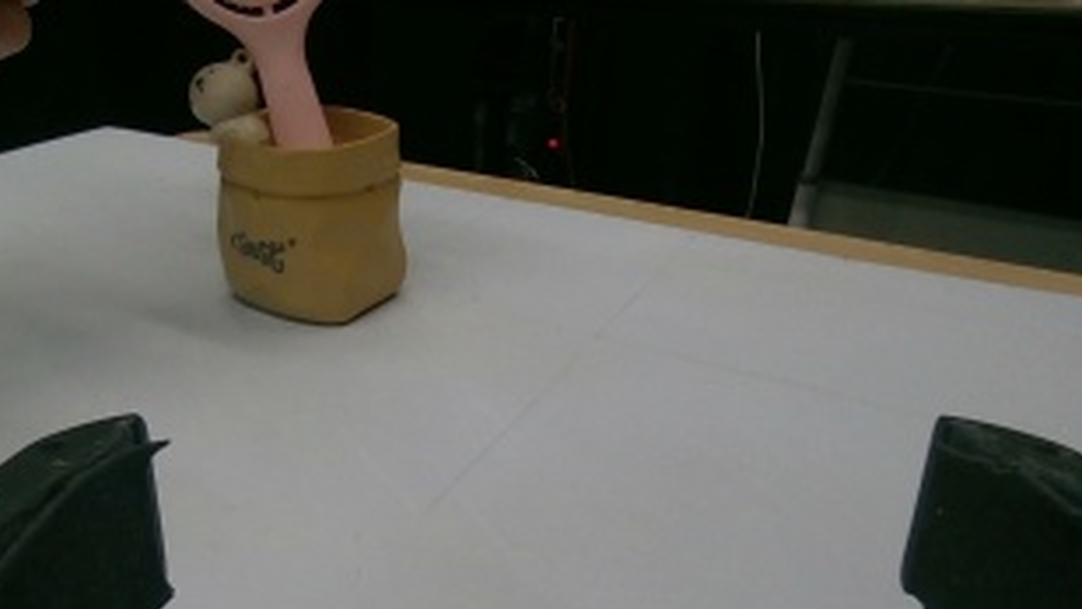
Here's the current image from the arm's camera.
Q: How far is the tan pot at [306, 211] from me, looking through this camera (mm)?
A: 303 millimeters or so.
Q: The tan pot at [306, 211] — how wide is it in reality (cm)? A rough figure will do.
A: Close to 8 centimeters.
